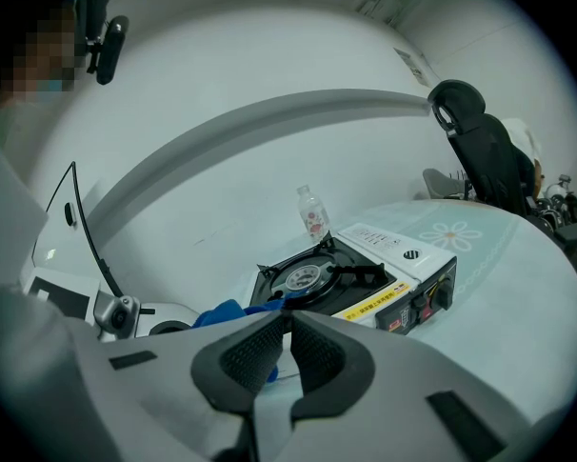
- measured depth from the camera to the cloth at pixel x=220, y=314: 3.8 inches.
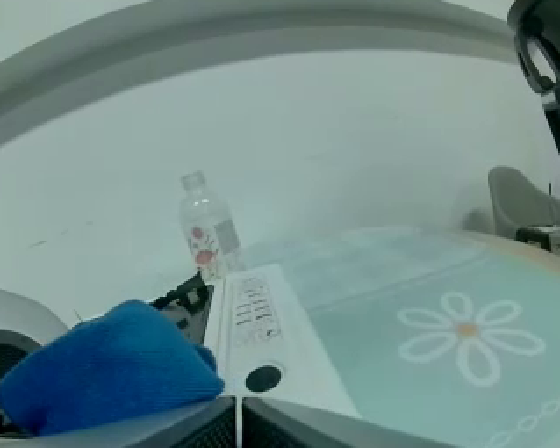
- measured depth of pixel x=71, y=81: 24.1 inches.
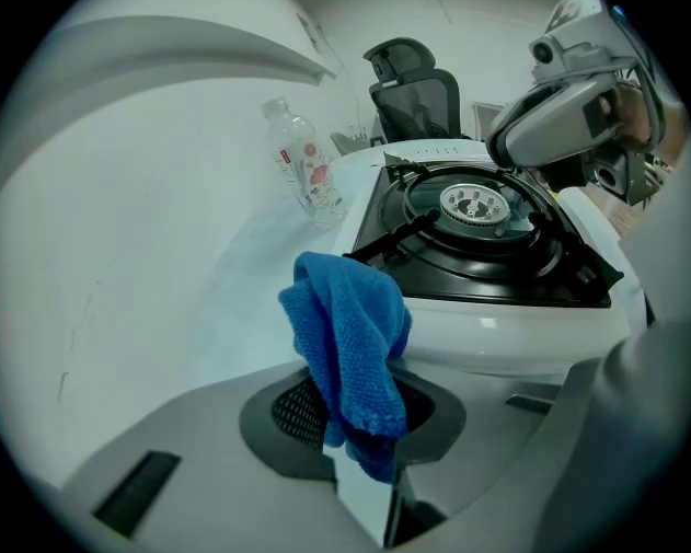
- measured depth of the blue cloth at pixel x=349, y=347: 2.6 inches.
